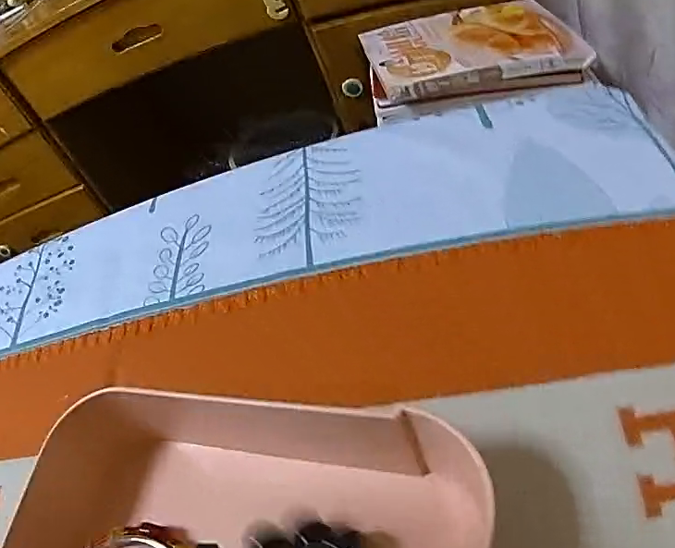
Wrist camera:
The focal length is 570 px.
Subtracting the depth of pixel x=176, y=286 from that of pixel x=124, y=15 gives 47 cm.
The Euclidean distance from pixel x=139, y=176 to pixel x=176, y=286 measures 93 cm.
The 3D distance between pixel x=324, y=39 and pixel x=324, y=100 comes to 32 cm.
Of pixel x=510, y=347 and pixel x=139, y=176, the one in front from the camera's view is pixel x=510, y=347.
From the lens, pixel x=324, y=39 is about 83 cm away.
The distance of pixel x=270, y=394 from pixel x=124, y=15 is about 77 cm.
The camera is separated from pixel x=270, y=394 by 24 cm.
